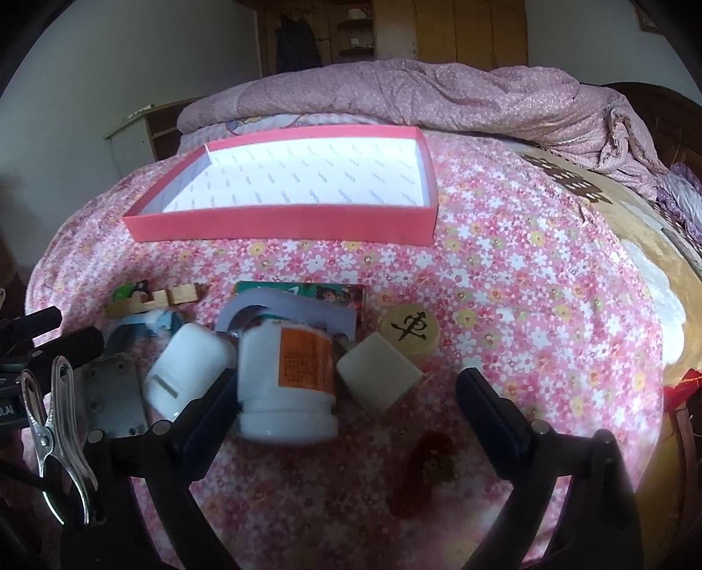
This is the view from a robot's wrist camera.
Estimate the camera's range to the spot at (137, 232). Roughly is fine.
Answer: 20 centimeters
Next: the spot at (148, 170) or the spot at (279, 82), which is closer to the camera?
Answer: the spot at (148, 170)
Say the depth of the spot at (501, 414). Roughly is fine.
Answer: 7 centimeters
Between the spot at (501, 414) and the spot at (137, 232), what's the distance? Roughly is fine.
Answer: 30 centimeters
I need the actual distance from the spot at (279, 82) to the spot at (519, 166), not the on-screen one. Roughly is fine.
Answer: 75 centimeters
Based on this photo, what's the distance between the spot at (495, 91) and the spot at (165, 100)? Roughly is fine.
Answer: 218 centimeters
